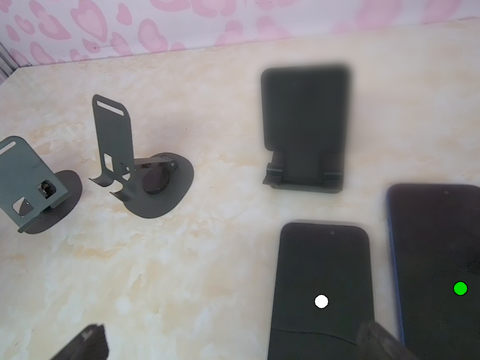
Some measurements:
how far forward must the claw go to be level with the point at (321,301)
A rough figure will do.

0.08 m

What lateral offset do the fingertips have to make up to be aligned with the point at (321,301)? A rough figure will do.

0.07 m to the right

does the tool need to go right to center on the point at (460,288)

yes

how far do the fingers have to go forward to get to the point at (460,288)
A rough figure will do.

0.07 m

